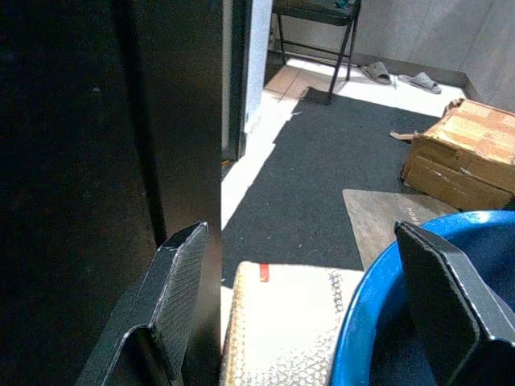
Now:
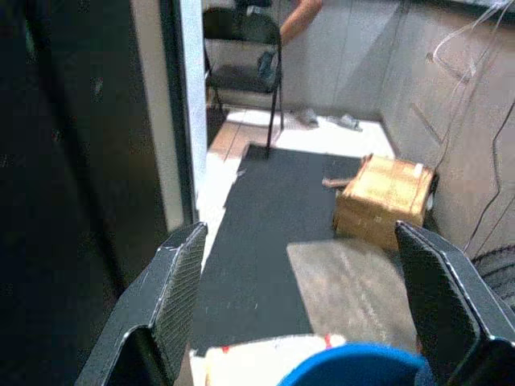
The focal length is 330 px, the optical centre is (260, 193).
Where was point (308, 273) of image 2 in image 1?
[366, 222]
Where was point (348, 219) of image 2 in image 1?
[422, 171]
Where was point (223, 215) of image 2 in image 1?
[272, 149]
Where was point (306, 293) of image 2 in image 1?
[363, 243]
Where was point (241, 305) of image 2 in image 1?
[282, 241]
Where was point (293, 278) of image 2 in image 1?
[348, 224]
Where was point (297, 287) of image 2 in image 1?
[352, 234]
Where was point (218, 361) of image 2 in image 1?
[252, 279]
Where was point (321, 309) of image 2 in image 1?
hidden
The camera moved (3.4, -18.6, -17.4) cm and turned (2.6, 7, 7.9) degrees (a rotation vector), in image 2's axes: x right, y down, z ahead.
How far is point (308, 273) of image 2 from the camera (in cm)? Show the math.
Match in image 1: (366, 222)
Lens distortion: small
Corrected for the turn = (366, 222) rotated by (-2.6, -7, -7.9) degrees = (327, 224)
Parallax in y = 224 - 273 = -49 px
Pixels from centre = 224 - 193 = 31 px
Depth = (focal length * move down - pixels from centre * move ahead) / parallax = (330 * (-18.6) - 31 * (-17.4)) / (-49) = (-6138 - (-539.4)) / (-49) = -5598.6 / (-49) = 114.3 cm
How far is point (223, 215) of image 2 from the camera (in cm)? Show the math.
Match in image 1: (272, 149)
Lens distortion: small
Corrected for the turn = (272, 149) rotated by (-2.6, -7, -7.9) degrees = (227, 166)
Parallax in y = 166 - 215 = -49 px
Pixels from centre = 166 - 193 = -27 px
Depth = (focal length * move down - pixels from centre * move ahead) / parallax = (330 * (-18.6) - (-27) * (-17.4)) / (-49) = (-6138 - 469.8) / (-49) = -6607.8 / (-49) = 134.9 cm
